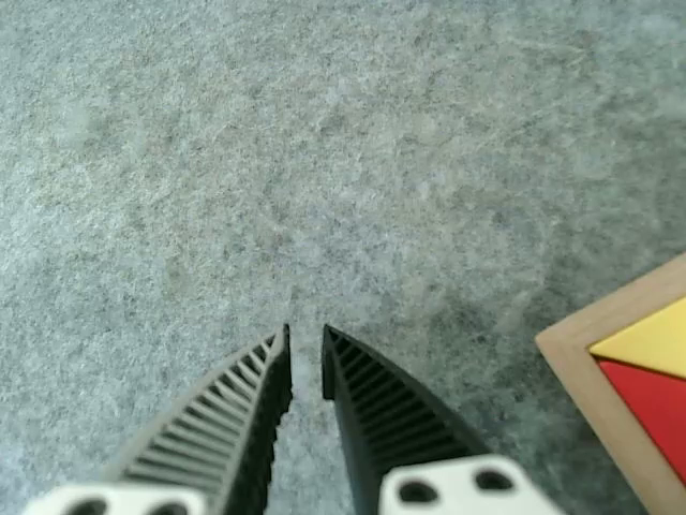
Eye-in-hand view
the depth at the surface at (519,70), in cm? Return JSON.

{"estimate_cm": 16.3}

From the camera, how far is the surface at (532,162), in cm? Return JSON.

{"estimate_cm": 15.5}

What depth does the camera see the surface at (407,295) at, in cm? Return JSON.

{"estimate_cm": 15.7}

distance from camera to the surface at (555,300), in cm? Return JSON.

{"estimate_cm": 14.5}

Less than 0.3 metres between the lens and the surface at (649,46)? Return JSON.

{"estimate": true}

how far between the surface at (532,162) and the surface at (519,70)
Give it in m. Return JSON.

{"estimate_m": 0.033}

